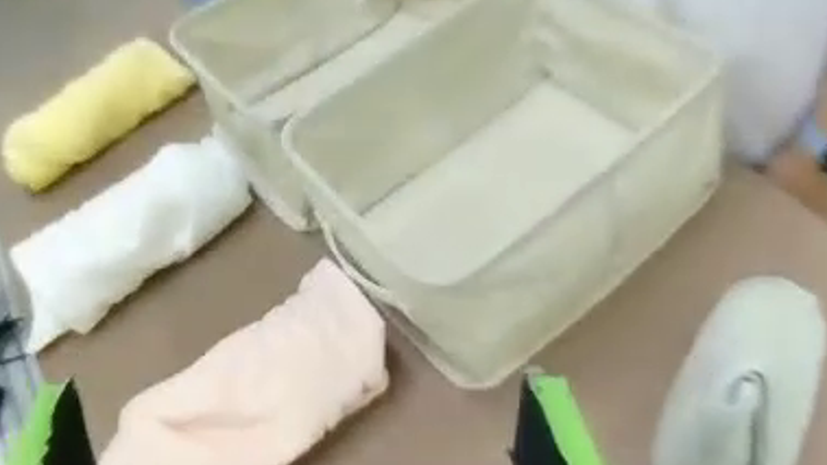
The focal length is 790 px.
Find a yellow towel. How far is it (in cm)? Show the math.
Pixel: (138, 79)
Edge pixels: (72, 84), (111, 142)
Size in the image = √((111 - 72)² + (142 - 84)²) = 70 px
Physical size ≈ 8.3 cm
Distance = focal length × physical size / size in the image = 790 × 8.3 / 70 = 93.7 cm
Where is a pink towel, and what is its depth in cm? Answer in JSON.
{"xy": [210, 435], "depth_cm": 52.3}
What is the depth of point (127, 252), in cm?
68.4
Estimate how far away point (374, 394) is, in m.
0.558
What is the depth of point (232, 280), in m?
0.705
